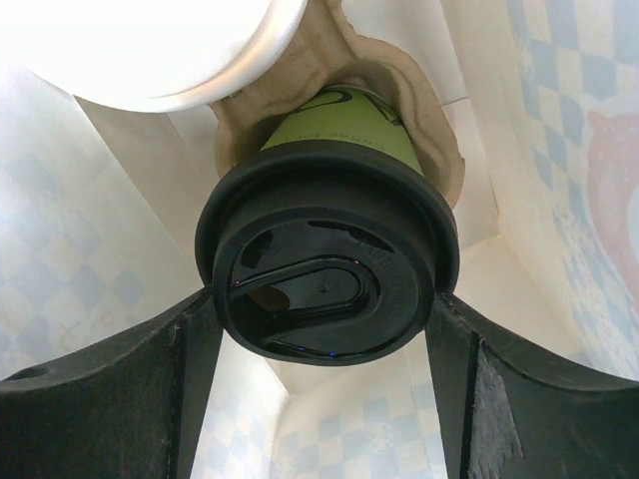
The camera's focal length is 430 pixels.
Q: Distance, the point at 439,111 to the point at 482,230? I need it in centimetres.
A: 10.3
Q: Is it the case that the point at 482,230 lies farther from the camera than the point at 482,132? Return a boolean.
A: True
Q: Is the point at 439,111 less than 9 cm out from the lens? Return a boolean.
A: False
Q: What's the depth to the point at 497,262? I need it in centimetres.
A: 27.1
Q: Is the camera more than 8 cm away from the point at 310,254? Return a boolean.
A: True
